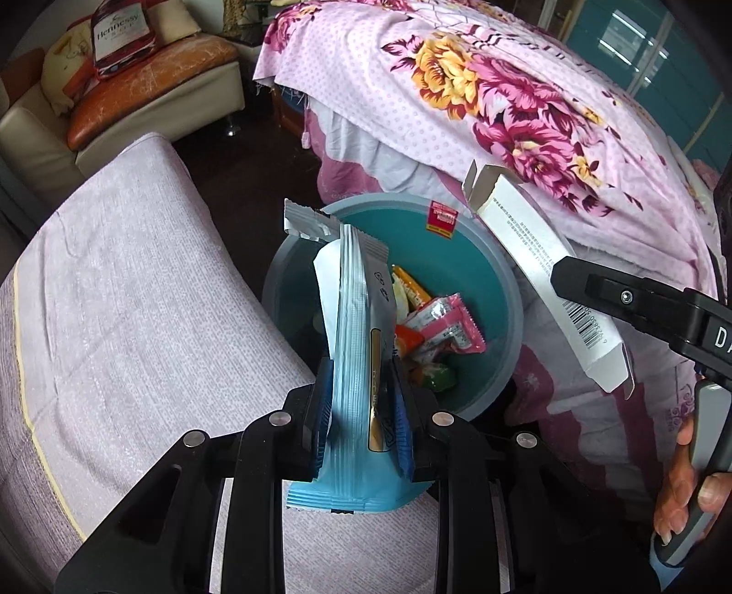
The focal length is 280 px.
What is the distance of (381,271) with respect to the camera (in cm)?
11.6

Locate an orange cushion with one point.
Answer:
(151,87)

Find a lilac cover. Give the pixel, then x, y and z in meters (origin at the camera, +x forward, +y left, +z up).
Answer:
(128,293), at (0.150, 0.162, 0.003)

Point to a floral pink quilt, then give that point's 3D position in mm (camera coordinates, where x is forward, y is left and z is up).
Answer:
(503, 105), at (209, -149, 197)

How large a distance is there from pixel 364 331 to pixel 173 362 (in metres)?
0.124

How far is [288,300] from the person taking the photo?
257 millimetres

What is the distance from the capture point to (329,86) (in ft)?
1.160

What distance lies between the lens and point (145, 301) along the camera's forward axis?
0.150 m

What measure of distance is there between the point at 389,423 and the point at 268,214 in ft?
2.747

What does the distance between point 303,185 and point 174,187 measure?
2.334 feet

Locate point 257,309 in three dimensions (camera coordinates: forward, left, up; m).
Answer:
(0.161, 0.060, -0.007)

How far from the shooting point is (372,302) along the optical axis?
101mm

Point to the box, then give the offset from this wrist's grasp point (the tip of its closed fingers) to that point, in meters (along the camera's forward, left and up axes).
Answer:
(540, 270), offset (-0.019, -0.085, 0.048)

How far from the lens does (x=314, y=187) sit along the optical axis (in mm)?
843

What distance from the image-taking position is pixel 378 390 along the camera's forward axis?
9.1cm

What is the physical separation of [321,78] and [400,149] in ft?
0.689

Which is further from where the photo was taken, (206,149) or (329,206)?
(206,149)

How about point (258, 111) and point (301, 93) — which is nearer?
point (301, 93)

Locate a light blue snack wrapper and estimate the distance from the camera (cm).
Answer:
[357,347], 9.1 cm

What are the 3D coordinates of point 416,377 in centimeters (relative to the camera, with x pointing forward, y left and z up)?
(29.2, -6.4, -8.7)

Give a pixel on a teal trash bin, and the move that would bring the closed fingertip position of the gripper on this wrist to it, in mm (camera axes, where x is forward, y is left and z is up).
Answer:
(499,270), offset (122, -140, 62)

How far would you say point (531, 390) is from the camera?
1.398 ft

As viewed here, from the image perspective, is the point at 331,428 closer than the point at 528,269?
Yes
